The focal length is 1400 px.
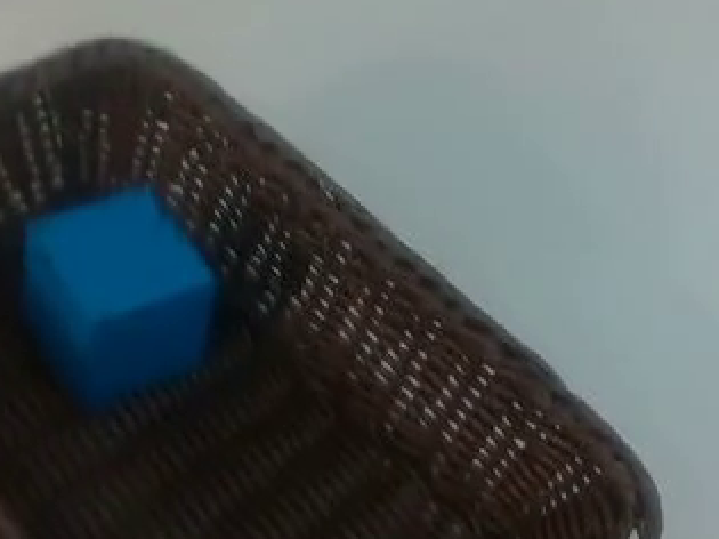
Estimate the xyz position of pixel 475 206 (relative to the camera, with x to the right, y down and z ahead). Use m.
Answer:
(0.054, -0.029, 0.649)

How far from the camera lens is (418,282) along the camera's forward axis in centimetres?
50.7

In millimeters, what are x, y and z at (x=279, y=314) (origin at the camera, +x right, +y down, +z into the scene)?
(-31, 17, 548)

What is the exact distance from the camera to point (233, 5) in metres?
0.71

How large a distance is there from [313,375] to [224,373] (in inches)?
1.35

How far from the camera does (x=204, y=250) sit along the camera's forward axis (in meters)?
0.56

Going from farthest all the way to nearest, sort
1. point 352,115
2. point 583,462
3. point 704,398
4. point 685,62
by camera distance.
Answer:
point 685,62 → point 352,115 → point 704,398 → point 583,462

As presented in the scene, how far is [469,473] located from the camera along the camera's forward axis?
0.51m

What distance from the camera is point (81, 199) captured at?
1.870 ft

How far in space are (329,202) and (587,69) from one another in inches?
10.29

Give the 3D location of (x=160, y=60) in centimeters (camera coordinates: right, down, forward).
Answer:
(-7.8, -8.1, 55.8)

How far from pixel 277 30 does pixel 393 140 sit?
0.287ft

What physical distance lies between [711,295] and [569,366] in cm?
9.0

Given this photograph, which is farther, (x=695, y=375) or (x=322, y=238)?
(x=695, y=375)

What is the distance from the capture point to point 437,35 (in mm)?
728

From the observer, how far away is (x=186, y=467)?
1.659ft

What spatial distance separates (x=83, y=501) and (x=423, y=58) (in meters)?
0.32

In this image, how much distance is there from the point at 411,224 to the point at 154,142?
13.1 centimetres

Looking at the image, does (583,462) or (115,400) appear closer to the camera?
(583,462)

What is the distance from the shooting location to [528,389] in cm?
48.6

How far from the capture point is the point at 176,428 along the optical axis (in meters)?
0.52

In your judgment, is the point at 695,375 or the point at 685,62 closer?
the point at 695,375

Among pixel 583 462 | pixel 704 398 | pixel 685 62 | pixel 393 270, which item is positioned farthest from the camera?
pixel 685 62
